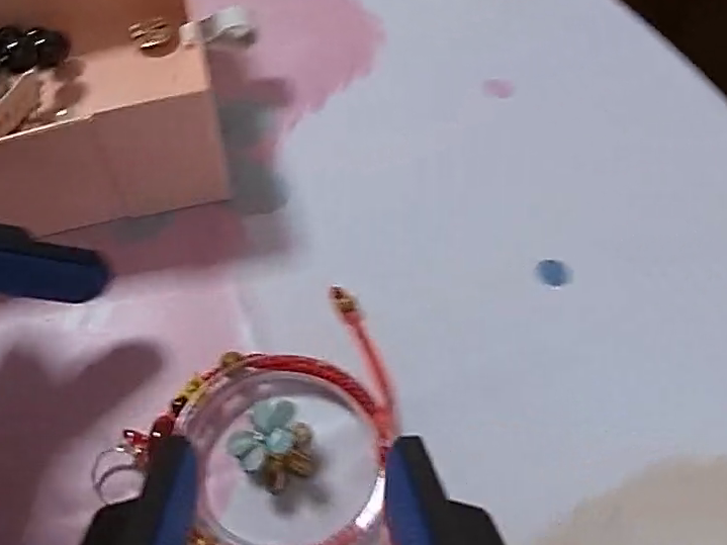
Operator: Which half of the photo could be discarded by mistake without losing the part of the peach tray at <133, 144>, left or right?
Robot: right
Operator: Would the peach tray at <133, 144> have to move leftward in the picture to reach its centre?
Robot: no
